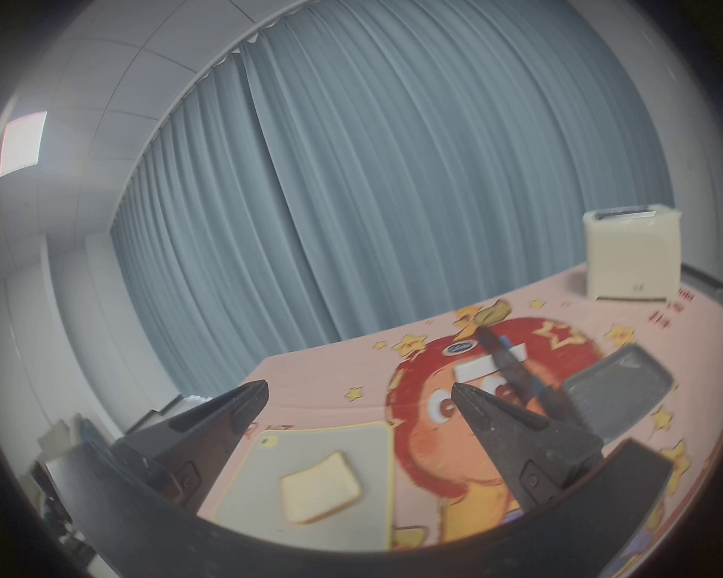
Checking: how far is the black knife at pixel (519, 370) from my camera right now?

approximately 18.2 cm

Checking: how far is the spot at pixel (232, 316) from my camera right now?

approximately 131.2 cm

Checking: how far is the spot at pixel (392, 335) from my camera right now?

approximately 50.7 cm

Checking: how far is the spot at pixel (359, 147) from my camera right now?

approximately 82.8 cm

Checking: how far is the spot at pixel (347, 452) from my camera right now?

approximately 22.2 cm

Checking: how far is the spot at pixel (480, 194) from my camera right now?

approximately 80.0 cm

